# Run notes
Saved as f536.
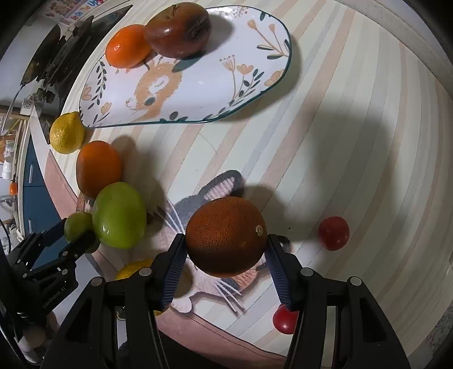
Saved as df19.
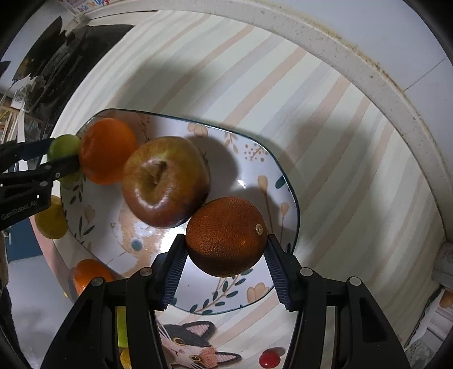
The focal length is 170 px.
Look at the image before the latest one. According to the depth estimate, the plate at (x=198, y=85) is 139mm from the camera.
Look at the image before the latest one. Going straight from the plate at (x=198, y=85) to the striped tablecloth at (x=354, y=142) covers 148mm.
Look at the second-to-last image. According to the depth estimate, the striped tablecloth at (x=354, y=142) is 116mm from the camera.
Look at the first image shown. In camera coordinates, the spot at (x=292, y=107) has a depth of 128mm.
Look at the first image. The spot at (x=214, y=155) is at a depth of 146mm.
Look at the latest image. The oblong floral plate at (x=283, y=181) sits 123mm from the camera.
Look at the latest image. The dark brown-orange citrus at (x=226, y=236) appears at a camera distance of 92mm.
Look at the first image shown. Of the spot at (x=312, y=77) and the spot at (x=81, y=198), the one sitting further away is the spot at (x=81, y=198).
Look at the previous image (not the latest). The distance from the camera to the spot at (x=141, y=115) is 142mm.
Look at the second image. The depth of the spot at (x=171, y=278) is 75mm.
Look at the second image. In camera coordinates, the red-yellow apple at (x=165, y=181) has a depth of 98mm.
